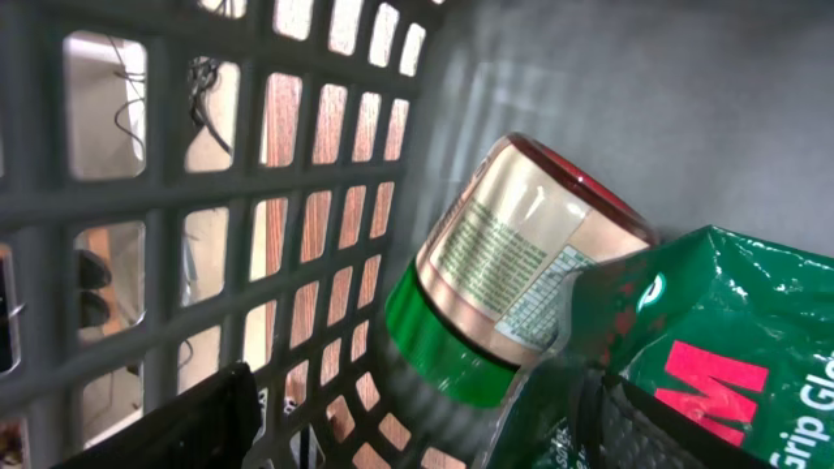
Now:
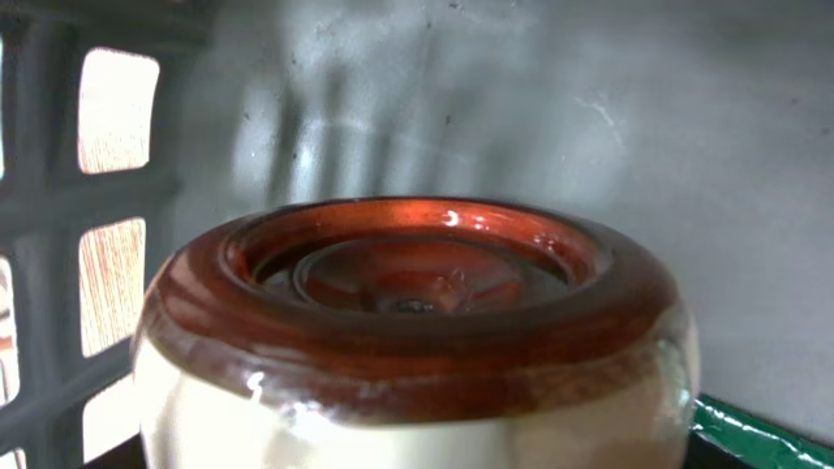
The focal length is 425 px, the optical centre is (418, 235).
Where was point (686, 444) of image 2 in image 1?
on the gripper
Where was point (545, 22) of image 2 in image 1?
out of view
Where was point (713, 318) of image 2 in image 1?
[648, 144]
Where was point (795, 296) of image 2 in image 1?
[691, 126]
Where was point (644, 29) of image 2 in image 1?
out of view
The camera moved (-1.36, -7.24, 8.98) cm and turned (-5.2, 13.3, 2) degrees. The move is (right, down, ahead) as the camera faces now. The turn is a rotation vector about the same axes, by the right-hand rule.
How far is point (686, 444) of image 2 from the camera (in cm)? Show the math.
Same point in image 1: it moves with the camera, so can't triangulate
Estimated depth: about 6.0 cm
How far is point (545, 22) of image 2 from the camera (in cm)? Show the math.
Same point in image 1: out of view, so can't triangulate
Estimated depth: about 7.8 cm
